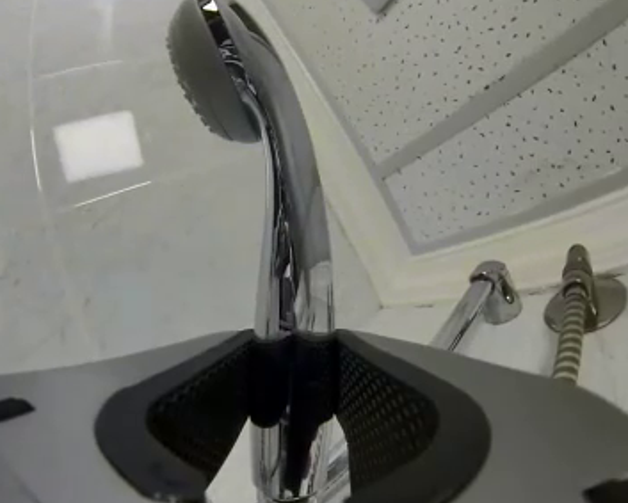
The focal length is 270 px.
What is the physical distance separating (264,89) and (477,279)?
26.0cm

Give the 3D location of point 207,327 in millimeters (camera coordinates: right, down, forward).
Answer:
(-132, 100, 328)

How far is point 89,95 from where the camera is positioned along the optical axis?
27.7cm

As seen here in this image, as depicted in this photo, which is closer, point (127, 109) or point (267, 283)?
point (267, 283)

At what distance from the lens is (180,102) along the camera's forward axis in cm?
34.9

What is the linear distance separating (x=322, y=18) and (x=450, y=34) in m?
0.226

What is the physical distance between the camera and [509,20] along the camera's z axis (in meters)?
0.180

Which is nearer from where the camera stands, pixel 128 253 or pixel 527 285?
pixel 527 285

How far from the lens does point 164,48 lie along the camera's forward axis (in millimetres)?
343

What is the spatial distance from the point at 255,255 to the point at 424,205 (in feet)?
0.852

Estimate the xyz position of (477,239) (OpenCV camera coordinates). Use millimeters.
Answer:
(225, -10, 344)

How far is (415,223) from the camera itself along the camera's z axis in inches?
16.38

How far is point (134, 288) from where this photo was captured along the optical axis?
11.46 inches

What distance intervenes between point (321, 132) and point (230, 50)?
37.2cm

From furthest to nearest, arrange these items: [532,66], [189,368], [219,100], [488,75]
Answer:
[488,75] → [532,66] → [219,100] → [189,368]

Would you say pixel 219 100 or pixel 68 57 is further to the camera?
pixel 68 57

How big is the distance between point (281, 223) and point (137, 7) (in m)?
0.603

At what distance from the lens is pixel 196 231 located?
13.33 inches

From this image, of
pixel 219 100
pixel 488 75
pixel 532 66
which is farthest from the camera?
pixel 488 75

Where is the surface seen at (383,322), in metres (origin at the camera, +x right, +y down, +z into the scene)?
(0.106, 0.111, 0.415)

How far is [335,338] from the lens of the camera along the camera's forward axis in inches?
4.04

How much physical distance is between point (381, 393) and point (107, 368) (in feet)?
0.260

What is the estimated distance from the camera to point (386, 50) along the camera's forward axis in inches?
11.78
